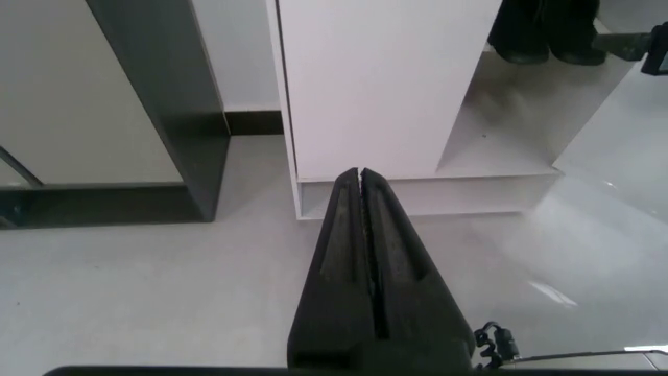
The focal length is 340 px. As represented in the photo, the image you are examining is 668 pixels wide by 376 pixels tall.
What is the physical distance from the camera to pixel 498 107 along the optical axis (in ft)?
2.344

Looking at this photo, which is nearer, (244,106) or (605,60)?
(605,60)

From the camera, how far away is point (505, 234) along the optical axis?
2.338 ft

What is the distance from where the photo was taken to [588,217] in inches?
29.01

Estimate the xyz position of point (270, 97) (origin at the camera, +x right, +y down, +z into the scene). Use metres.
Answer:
(-0.145, -0.221, 0.790)

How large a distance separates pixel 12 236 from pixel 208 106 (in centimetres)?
47.9

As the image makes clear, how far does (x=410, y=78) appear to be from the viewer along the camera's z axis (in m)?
0.450

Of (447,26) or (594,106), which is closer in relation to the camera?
(447,26)

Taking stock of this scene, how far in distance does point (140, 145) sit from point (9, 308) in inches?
15.93

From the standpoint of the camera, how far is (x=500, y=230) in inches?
28.23

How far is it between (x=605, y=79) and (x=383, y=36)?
368mm

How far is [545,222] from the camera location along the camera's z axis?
2.389 feet

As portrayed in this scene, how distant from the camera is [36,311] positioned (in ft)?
1.960

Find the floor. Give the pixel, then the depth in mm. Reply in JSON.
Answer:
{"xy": [156, 281], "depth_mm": 635}

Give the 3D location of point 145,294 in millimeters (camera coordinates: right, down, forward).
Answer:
(-345, 186, 620)

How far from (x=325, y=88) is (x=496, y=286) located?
49.6 centimetres

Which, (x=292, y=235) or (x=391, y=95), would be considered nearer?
(x=391, y=95)

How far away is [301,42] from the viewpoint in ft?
1.311
